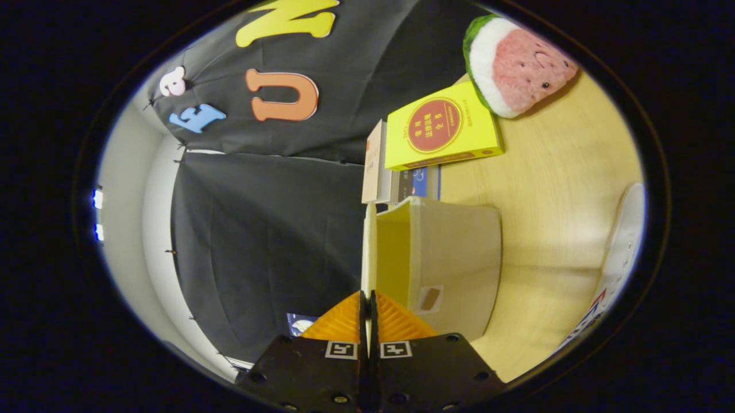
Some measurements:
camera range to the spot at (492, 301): 210mm
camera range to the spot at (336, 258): 1019mm
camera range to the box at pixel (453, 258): 194mm
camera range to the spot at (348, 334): 75mm
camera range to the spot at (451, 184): 370mm
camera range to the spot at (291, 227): 963mm
